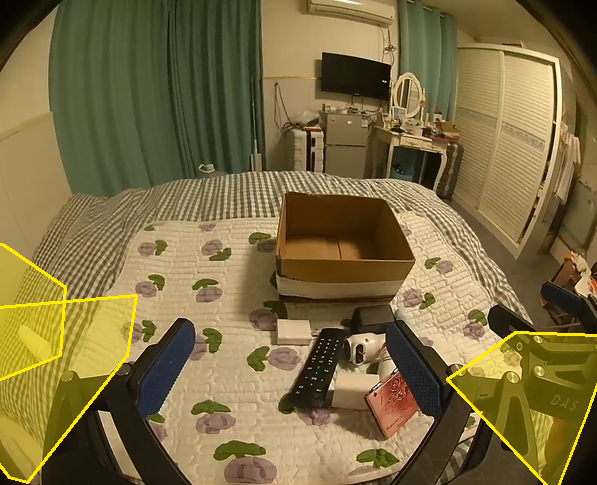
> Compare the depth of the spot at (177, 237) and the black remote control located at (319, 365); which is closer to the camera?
The black remote control located at (319, 365).
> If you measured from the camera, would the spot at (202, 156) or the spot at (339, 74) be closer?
The spot at (339, 74).
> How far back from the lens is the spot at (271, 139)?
216.0 centimeters.
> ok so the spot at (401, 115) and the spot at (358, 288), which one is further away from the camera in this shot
The spot at (401, 115).
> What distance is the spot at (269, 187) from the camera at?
65.1 centimeters.
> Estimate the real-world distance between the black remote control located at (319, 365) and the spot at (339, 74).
240.4 centimeters.
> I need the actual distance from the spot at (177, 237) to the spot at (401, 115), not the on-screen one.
246.8 centimeters.
